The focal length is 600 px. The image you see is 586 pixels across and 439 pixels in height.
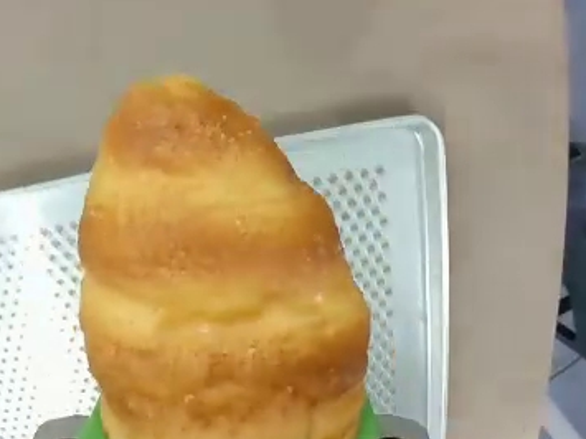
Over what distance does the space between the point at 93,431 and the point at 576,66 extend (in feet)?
4.658

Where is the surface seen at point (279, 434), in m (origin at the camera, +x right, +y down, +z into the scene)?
(-0.002, 0.035, 0.094)

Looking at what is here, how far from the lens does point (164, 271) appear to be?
9.1 cm

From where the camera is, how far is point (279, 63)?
272mm

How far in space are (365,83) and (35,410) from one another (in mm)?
262

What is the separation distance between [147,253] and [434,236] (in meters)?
0.241

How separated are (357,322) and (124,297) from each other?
0.040 m

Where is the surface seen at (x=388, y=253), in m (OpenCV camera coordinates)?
(0.051, 0.018, 0.318)

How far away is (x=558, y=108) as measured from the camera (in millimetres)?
305

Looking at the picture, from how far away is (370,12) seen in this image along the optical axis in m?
0.270

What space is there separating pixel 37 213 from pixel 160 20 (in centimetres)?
11.2

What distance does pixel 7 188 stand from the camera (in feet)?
0.890

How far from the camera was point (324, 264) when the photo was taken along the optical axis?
0.101m

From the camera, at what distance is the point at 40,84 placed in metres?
0.256

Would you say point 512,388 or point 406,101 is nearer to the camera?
point 406,101

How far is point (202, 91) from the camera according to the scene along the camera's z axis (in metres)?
0.099

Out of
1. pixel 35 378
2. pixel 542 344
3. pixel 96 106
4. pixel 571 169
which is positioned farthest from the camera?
pixel 571 169

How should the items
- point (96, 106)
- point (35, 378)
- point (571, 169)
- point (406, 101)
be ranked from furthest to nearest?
point (571, 169), point (35, 378), point (406, 101), point (96, 106)

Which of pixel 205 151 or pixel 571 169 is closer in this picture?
pixel 205 151

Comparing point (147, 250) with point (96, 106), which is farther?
point (96, 106)

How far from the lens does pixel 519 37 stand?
286 mm

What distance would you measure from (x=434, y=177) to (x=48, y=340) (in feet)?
0.732

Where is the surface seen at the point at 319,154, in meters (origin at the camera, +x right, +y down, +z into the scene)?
(0.013, -0.032, 0.290)
